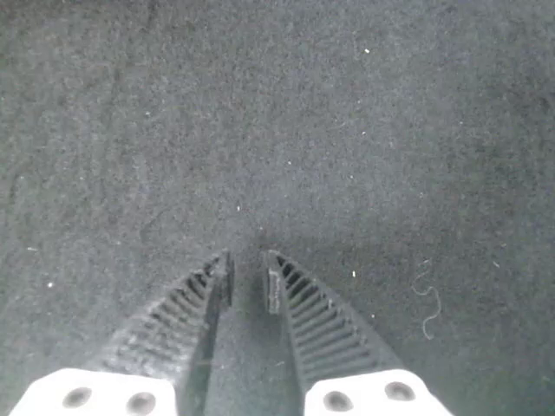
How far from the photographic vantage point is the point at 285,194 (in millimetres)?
153

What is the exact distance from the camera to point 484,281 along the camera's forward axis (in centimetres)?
15.0

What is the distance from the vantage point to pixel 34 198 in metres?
0.15

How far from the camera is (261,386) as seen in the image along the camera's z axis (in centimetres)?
14.8

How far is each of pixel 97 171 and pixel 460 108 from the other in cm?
14.4

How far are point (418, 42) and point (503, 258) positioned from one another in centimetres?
9.1

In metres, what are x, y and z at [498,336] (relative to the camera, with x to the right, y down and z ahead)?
(0.085, 0.050, 0.149)

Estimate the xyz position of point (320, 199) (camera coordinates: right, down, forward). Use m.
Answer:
(0.019, -0.001, 0.153)

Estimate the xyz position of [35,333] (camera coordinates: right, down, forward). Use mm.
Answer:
(-89, 49, 149)

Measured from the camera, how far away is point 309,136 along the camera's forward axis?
0.15 meters

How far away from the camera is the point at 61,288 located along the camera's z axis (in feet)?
0.49

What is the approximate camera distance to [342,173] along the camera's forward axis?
0.15 m

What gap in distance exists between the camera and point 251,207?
0.15 metres

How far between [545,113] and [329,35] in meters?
0.09

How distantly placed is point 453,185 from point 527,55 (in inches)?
2.46

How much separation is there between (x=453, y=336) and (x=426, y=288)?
0.02 meters

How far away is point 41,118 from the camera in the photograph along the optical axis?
0.509ft

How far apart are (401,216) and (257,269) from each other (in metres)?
0.06
